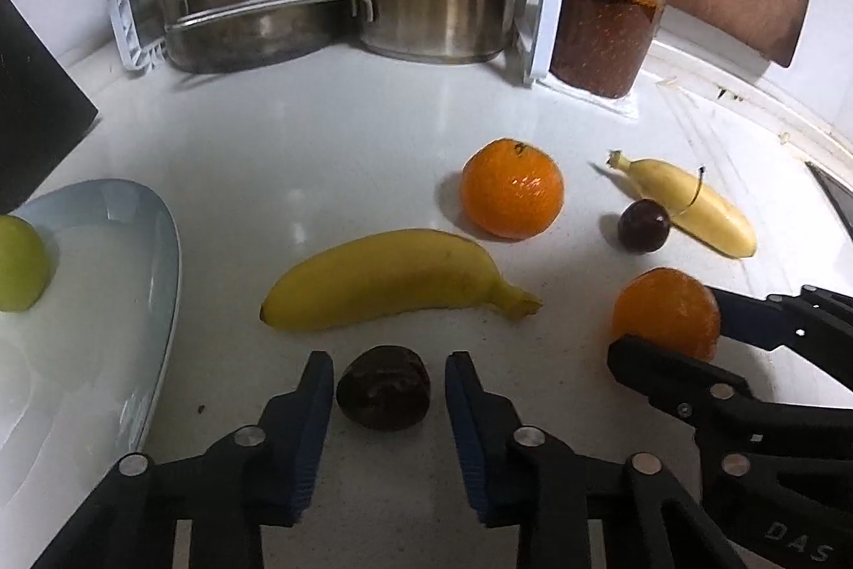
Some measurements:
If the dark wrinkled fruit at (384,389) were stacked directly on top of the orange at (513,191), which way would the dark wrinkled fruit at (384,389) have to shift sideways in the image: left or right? right
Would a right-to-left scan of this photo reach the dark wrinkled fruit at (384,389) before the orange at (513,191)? no
